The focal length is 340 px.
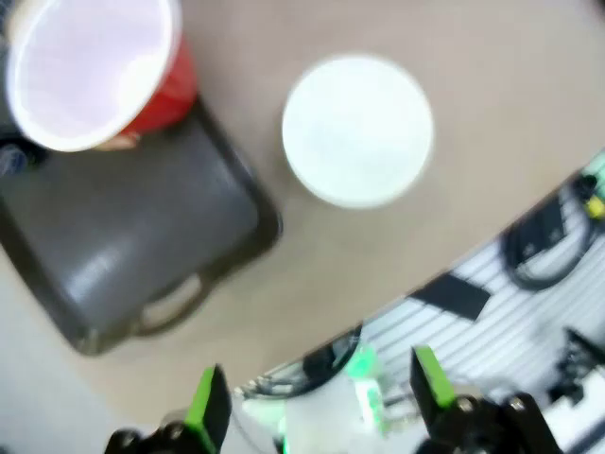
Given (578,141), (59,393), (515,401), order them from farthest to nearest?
(59,393) → (578,141) → (515,401)

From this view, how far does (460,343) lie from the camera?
20.48 inches

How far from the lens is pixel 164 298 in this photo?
31.9cm

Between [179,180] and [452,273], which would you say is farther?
[452,273]

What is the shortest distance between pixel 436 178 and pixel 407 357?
0.344 m

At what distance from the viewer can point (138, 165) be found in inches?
11.13

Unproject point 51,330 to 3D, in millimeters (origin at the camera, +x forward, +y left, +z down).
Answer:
(329, 307, 121)

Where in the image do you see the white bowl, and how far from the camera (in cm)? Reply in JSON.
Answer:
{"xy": [358, 129], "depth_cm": 24.3}

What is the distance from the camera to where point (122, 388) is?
353 millimetres

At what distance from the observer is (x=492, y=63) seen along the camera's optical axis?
270 mm

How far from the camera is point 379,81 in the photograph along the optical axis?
0.230m

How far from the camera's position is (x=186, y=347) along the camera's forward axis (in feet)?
1.108

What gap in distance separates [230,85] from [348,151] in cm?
11.7

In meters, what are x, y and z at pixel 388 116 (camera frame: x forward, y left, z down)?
(0.240, -0.065, -0.086)

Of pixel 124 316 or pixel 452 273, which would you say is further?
pixel 452 273

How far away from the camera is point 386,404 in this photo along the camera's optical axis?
19.75 inches

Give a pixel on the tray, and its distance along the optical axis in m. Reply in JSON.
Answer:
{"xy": [143, 227], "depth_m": 0.299}

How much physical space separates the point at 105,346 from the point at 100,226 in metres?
0.129

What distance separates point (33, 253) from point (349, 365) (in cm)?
46.4

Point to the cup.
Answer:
(95,71)
